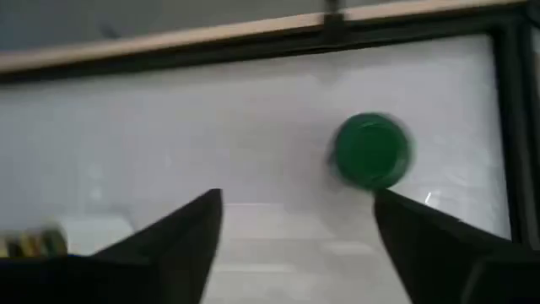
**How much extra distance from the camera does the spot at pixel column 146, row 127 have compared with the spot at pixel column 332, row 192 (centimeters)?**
4.6 centimeters

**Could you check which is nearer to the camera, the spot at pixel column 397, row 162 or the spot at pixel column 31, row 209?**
the spot at pixel column 397, row 162

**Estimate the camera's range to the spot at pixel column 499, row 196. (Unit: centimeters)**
23.2 centimeters

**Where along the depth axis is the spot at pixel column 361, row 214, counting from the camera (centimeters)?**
25.3 centimeters

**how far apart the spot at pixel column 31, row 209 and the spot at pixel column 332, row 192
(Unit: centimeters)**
35.8 centimeters

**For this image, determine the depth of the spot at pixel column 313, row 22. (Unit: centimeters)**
26.4 centimeters

